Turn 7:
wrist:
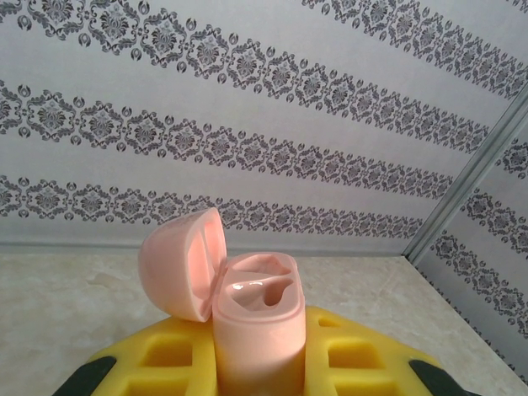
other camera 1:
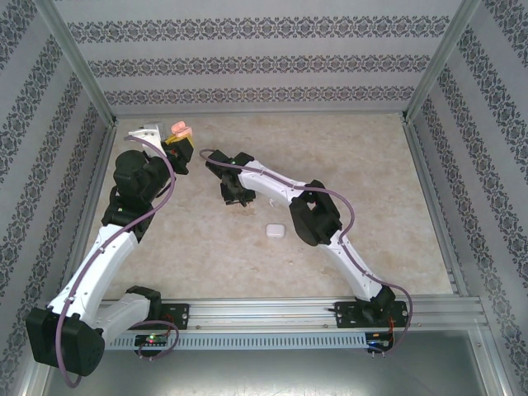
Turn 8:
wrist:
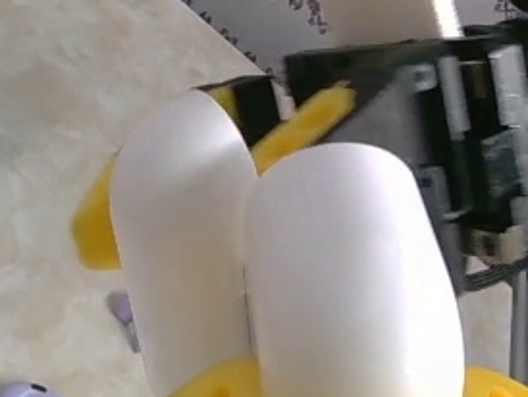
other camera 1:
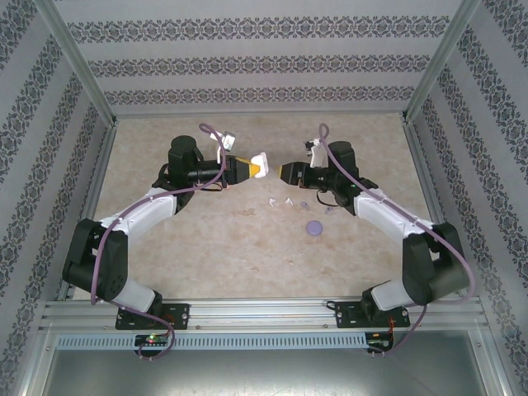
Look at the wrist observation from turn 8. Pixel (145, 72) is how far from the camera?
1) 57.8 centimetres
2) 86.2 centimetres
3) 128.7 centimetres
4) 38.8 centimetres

1

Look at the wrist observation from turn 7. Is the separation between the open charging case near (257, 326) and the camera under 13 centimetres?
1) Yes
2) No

1

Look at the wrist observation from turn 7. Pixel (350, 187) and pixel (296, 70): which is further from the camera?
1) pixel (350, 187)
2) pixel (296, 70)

1

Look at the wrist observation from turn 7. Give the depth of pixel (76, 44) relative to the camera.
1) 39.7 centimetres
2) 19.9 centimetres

1

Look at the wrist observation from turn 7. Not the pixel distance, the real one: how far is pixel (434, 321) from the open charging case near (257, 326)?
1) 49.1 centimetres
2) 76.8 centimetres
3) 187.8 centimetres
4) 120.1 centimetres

2

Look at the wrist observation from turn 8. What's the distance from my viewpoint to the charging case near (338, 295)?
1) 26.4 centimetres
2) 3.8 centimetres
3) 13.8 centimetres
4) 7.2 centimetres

4

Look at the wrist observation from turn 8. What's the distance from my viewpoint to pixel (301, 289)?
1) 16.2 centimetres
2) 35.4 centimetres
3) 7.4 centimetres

3

